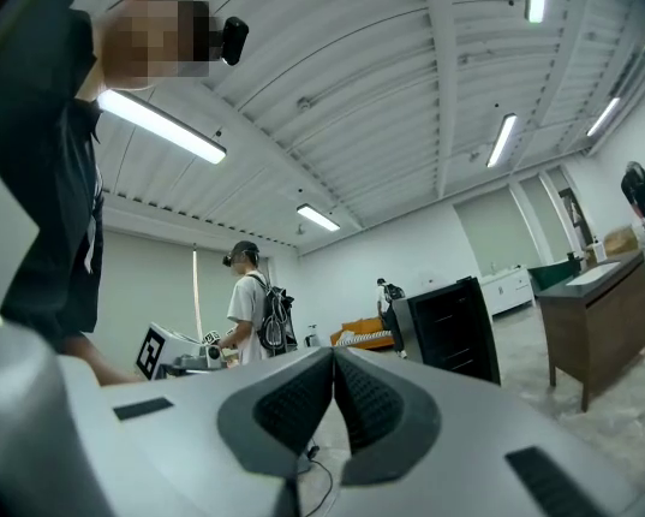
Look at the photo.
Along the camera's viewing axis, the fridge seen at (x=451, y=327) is 87.6 cm out.
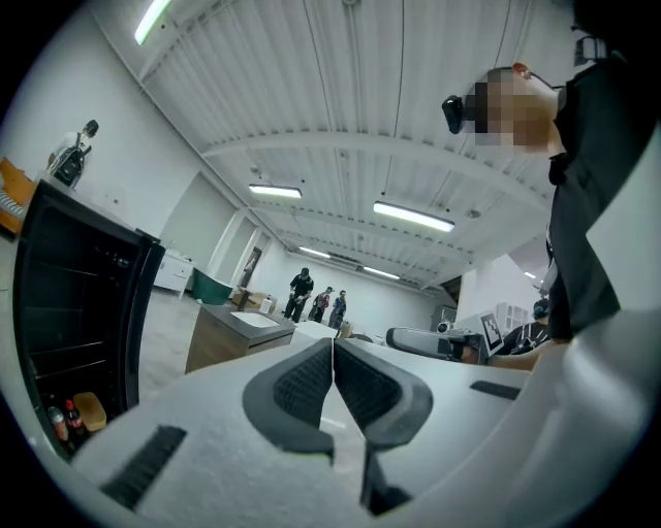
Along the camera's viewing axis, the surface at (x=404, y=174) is 177.0 cm out.
